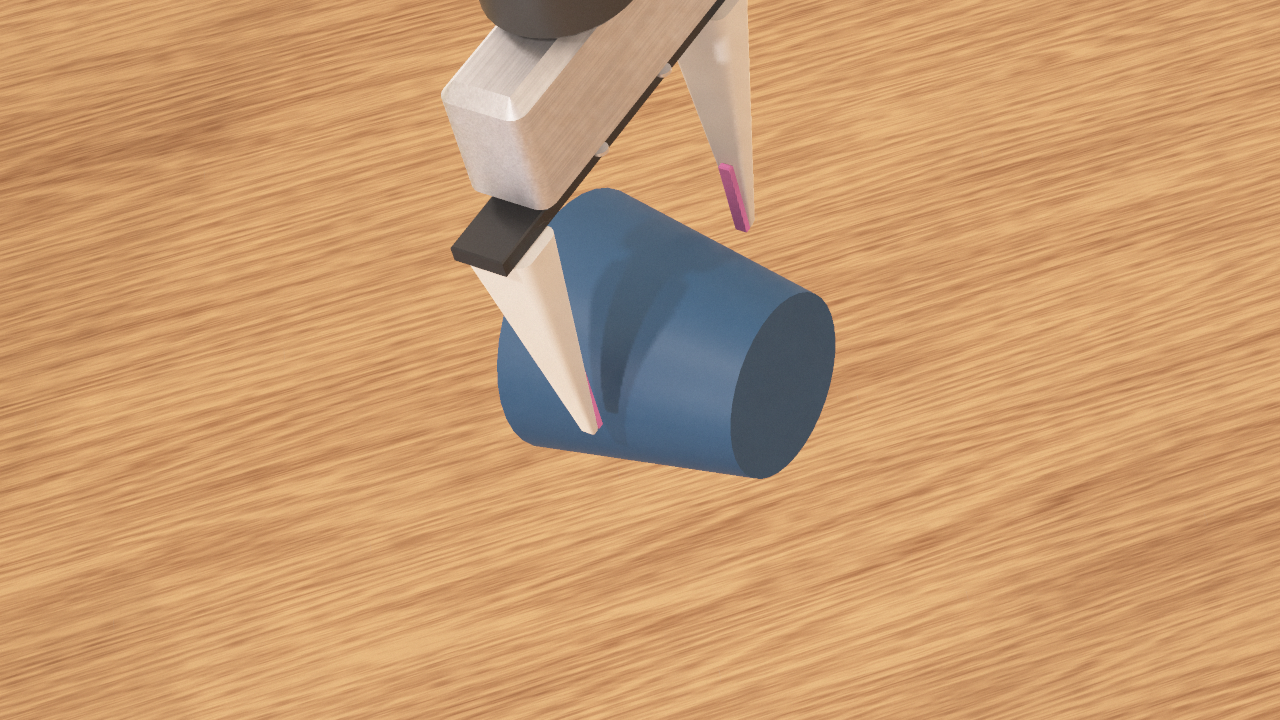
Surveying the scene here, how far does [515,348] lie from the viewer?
119.0cm

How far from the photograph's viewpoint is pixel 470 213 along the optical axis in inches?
97.61

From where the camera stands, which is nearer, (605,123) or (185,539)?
(605,123)

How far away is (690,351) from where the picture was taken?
1.169 m

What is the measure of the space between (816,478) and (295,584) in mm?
318

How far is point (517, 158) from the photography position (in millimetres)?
1083

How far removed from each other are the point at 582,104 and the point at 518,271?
50 mm

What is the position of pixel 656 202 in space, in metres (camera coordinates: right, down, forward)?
(0.010, -0.100, 2.489)

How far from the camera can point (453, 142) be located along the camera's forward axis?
251.7cm

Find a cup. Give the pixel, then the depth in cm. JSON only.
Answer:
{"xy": [675, 347], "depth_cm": 117.0}

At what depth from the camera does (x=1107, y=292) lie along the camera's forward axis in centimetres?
245.2

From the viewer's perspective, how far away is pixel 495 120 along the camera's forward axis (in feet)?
3.527

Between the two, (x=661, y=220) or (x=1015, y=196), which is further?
(x=1015, y=196)

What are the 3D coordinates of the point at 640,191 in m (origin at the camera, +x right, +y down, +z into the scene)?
(0.000, -0.107, 2.495)

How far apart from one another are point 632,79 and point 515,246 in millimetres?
60

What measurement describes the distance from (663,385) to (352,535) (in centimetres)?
116.3

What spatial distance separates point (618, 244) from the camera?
1.190 metres

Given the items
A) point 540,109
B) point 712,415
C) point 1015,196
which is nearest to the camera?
point 540,109
